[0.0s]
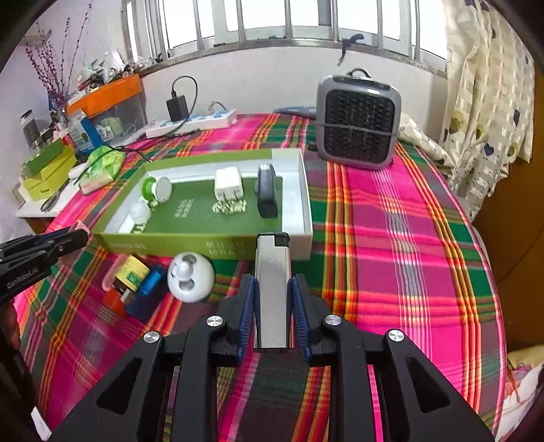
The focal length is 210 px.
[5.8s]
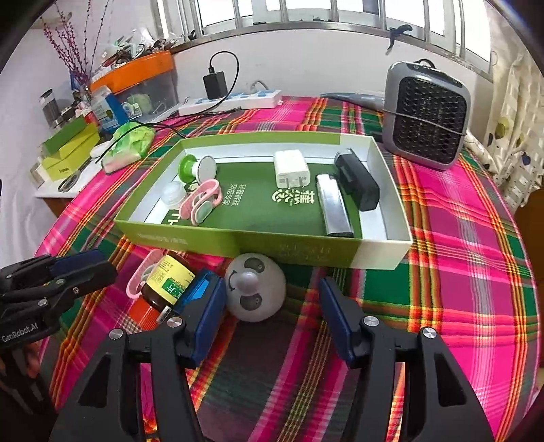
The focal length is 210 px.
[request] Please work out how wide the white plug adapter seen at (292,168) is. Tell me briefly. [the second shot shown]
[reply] About 32 mm.
